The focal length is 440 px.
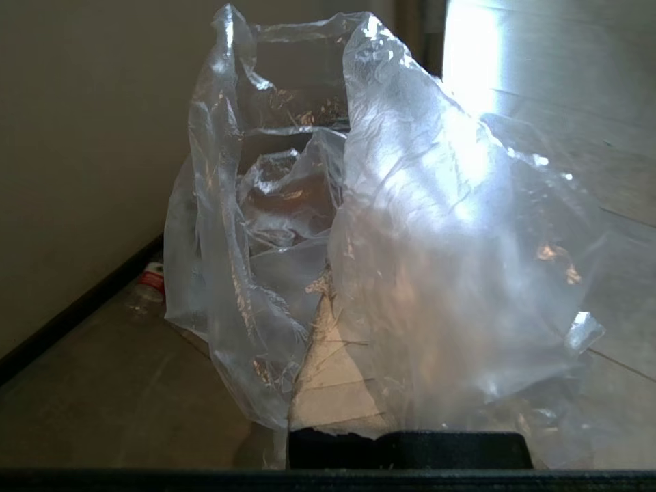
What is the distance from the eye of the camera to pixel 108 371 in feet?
2.80

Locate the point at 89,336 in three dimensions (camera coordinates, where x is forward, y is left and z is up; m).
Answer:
(0.914, 0.486, -0.185)

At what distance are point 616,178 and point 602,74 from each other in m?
0.56

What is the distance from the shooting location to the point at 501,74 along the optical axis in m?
1.46

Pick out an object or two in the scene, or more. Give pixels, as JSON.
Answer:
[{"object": "trash bag", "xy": [385, 225]}]

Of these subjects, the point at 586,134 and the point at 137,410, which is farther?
the point at 586,134

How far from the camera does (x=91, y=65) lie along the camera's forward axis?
2.593ft

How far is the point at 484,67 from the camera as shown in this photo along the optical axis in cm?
150.5

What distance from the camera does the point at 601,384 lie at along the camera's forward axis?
0.72 m

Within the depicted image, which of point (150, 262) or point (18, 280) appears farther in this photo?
point (150, 262)

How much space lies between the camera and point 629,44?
1.54 m

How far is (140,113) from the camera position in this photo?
2.935ft

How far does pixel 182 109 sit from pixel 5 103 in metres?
0.33

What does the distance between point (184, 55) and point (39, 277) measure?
52.6 cm

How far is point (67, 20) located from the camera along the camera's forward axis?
0.74 metres

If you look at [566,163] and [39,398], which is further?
[566,163]

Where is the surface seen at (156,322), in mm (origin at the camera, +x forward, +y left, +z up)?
(918, 353, -158)

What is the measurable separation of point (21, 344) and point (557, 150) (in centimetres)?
131.8
